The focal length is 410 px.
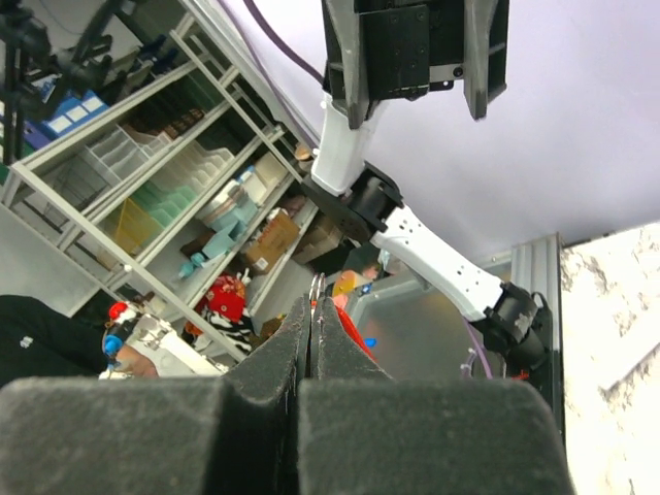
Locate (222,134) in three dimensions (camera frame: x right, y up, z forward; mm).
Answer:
(-765, 796, 2793)

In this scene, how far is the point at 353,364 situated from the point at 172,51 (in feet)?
9.891

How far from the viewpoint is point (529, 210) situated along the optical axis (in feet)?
2.629

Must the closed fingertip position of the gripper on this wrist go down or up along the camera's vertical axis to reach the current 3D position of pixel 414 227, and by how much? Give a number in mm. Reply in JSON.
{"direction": "up", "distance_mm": 52}

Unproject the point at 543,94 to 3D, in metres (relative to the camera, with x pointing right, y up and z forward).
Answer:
(0.342, 0.251, 0.649)

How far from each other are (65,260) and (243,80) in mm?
1501

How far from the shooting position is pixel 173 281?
94.31 inches

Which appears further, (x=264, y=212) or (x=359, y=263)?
(x=359, y=263)

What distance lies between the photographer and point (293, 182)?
2.904 metres

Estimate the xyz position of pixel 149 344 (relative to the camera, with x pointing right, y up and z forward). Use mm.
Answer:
(-463, -240, 1014)

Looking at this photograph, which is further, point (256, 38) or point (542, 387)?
point (256, 38)

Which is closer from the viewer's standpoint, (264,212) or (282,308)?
(264,212)

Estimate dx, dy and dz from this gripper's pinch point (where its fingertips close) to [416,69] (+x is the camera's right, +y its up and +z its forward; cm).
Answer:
(5.7, 13.0, 9.7)

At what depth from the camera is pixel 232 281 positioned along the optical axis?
221.4 centimetres

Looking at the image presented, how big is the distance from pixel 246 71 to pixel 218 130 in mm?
2154

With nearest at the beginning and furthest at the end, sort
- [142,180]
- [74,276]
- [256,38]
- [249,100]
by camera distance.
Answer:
[256,38], [142,180], [74,276], [249,100]

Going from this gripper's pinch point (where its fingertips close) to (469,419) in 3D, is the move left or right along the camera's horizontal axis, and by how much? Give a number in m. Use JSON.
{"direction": "right", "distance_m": 0.017}

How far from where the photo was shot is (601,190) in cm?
72.0

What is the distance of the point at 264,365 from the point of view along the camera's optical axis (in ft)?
0.274

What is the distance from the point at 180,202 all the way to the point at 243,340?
2.750 feet

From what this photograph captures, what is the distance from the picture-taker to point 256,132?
8.668 feet

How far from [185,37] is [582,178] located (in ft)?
7.856

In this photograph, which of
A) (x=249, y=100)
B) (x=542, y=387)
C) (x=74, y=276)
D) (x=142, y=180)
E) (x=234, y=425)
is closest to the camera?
(x=234, y=425)

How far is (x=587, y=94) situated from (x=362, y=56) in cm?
57.9

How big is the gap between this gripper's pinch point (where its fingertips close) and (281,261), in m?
2.419

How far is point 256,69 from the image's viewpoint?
774mm

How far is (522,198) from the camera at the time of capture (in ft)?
2.589
